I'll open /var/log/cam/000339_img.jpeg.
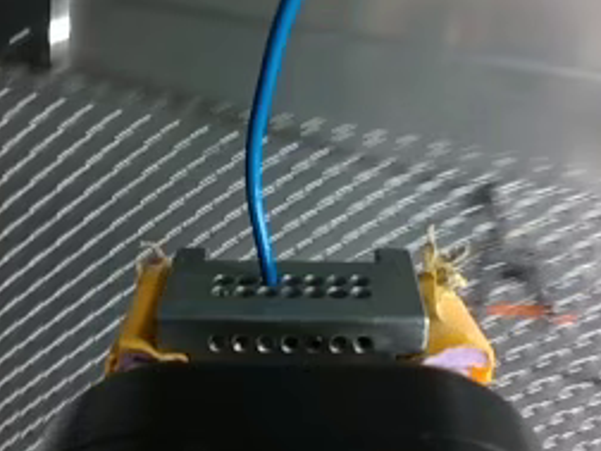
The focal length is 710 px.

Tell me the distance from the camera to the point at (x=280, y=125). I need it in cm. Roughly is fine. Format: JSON {"result_cm": 45}
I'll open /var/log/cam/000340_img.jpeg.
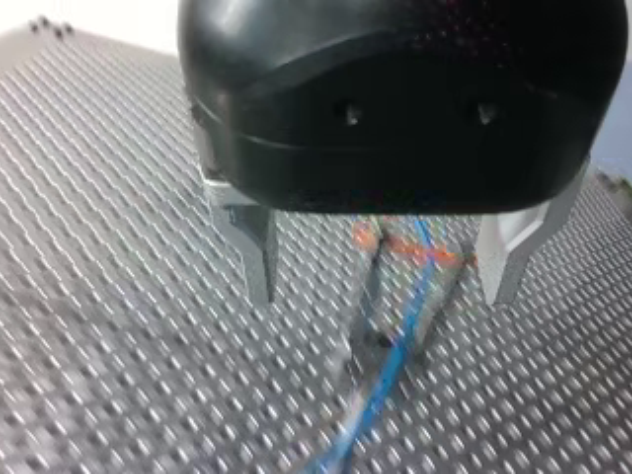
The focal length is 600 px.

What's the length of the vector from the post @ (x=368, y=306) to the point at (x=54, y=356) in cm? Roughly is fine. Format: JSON {"result_cm": 21}
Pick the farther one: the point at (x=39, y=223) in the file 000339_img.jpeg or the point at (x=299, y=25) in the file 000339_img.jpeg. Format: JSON {"result": "point at (x=39, y=223) in the file 000339_img.jpeg"}
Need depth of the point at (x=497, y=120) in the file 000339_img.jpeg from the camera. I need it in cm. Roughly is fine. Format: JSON {"result_cm": 43}
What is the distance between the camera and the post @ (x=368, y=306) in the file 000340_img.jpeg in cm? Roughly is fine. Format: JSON {"result_cm": 44}
